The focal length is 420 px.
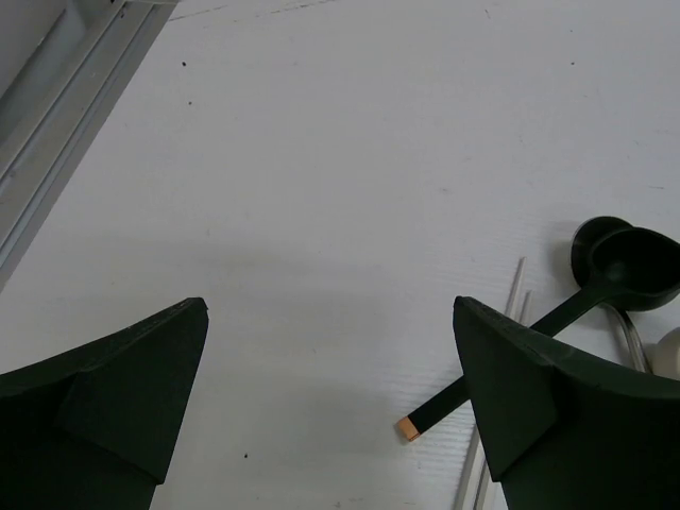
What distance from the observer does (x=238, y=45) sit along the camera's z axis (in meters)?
0.342

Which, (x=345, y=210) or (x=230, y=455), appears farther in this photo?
(x=345, y=210)

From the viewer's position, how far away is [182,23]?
0.358 m

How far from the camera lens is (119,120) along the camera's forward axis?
0.958 feet

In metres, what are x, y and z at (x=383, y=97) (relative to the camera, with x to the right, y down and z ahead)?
(0.030, -0.124, 0.313)

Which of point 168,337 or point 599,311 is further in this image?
point 599,311

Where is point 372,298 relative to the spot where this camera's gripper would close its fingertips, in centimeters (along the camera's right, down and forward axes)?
(2.2, 0.4, 7.6)

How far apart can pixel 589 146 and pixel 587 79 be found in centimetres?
8.0

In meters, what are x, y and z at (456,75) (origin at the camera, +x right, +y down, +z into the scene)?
(0.090, -0.148, 0.330)

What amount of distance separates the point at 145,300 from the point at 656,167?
339 mm

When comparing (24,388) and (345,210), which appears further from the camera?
(345,210)

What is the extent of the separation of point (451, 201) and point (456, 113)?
8.5 cm

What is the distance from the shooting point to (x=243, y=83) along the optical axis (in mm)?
317

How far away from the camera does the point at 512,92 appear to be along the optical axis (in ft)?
1.052

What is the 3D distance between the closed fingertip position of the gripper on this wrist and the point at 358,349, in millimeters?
69

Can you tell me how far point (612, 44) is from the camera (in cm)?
36.1

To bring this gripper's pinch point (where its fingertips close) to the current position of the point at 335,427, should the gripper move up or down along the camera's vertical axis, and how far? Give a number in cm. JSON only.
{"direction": "down", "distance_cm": 6.1}

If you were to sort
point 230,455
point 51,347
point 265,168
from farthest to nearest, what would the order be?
point 265,168, point 51,347, point 230,455

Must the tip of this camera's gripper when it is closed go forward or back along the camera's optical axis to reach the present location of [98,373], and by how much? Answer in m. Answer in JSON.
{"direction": "back", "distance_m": 0.065}

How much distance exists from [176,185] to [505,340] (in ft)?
0.746

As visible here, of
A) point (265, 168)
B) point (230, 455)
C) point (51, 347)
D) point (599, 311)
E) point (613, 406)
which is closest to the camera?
point (613, 406)

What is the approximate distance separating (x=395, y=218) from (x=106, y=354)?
0.619 feet

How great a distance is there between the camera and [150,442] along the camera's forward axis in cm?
10.6

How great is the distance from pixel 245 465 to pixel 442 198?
0.611 ft

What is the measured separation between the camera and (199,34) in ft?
1.147

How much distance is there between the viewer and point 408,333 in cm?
21.6

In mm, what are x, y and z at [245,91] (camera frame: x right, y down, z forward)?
(-73, -127, 312)
